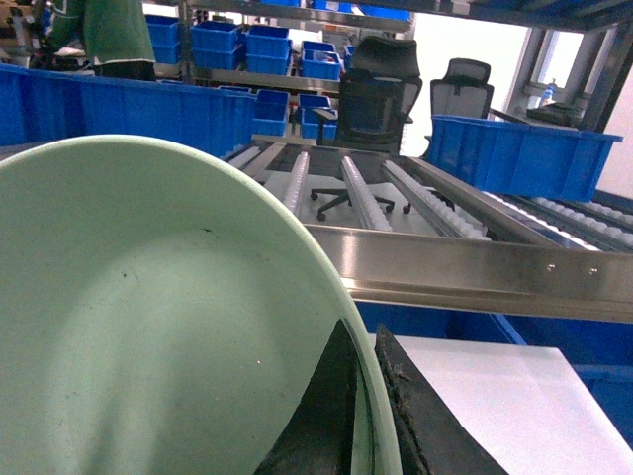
> need width of the blue bin at pixel (499, 157)
I'd put it at 182 mm.
> Looking at this picture, how long is the blue bin at pixel (499, 157)?
It measures roughly 510 mm.
> What's the depth of the blue bin at pixel (499, 157) in this frame?
It's roughly 1009 mm from the lens.
